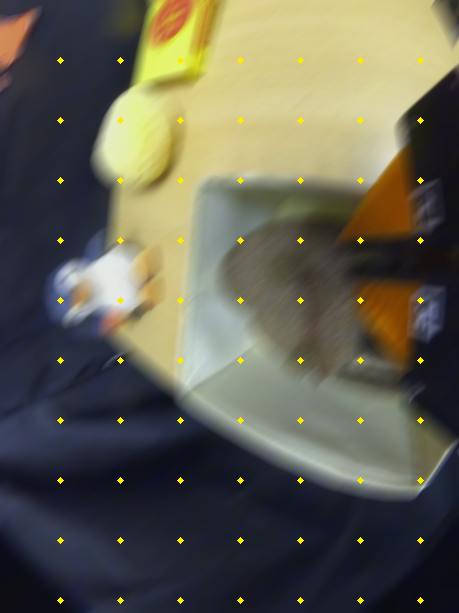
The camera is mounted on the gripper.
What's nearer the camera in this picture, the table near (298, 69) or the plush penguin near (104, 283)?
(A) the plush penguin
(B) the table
B
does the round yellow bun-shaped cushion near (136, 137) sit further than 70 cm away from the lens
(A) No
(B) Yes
A
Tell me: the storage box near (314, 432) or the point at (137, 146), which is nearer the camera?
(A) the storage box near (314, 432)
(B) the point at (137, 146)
A
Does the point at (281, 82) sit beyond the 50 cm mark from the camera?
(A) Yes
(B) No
B
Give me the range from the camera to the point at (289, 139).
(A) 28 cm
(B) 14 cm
A
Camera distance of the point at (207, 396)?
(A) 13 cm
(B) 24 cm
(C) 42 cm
B
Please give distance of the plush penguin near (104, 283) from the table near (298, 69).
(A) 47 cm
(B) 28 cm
A
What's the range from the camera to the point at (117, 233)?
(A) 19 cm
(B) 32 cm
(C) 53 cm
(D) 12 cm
C
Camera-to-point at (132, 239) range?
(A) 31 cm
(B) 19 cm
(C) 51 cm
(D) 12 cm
C
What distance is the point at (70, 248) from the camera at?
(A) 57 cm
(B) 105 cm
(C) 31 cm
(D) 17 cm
A
